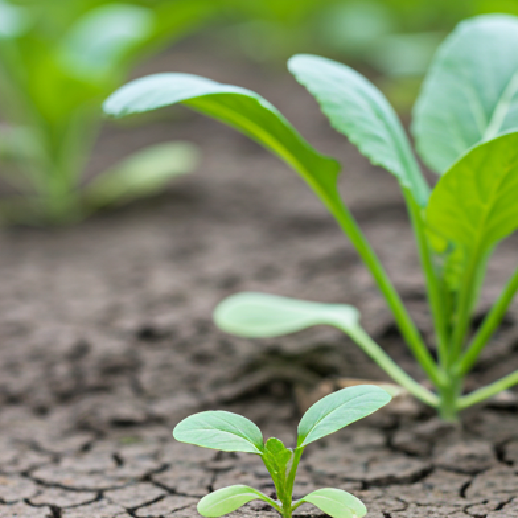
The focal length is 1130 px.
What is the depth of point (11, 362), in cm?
40.0
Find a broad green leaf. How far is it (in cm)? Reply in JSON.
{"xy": [233, 115], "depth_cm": 32.2}
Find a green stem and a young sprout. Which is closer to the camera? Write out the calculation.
Green stem: at (383, 284), depth ≈ 34.3 cm
Young sprout: at (280, 455), depth ≈ 28.2 cm
Comparison: 28.2 < 34.3
Answer: young sprout
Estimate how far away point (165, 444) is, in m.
0.353
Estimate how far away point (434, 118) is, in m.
0.348
